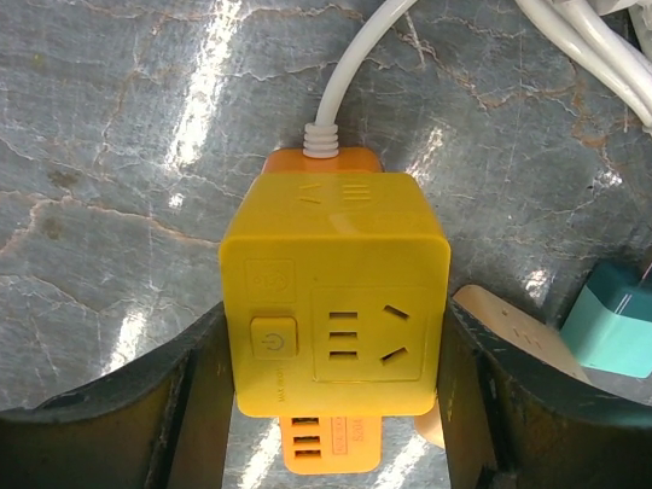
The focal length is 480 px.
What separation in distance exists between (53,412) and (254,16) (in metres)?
0.154

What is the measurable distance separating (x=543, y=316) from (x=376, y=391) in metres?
0.137

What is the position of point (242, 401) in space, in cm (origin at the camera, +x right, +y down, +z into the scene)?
(-2.4, 4.5, 13.5)

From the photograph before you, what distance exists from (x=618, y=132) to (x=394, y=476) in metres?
0.224

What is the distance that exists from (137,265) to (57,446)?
181 mm

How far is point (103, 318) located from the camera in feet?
0.774

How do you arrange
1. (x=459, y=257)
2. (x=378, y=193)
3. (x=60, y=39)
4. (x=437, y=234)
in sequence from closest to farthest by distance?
(x=437, y=234)
(x=378, y=193)
(x=60, y=39)
(x=459, y=257)

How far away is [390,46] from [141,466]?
16.1cm

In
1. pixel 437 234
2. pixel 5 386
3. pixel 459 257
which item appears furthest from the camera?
pixel 5 386

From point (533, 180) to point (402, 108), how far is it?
65mm

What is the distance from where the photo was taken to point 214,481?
112 mm

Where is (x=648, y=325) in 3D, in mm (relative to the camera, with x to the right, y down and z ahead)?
(142, 36, 200)

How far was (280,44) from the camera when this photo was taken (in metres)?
0.180

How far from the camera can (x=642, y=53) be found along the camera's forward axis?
0.536 feet

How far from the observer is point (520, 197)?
0.204 meters

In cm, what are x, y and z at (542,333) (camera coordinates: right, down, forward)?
(9.8, 4.0, 20.9)

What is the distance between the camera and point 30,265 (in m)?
0.224

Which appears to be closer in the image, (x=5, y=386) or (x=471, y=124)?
(x=471, y=124)

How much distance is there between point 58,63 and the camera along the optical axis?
0.606 feet

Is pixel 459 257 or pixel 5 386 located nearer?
pixel 459 257

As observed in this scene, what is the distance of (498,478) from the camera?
0.085 meters

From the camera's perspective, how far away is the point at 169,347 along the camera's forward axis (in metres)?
0.105

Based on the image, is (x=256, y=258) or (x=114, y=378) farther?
(x=256, y=258)
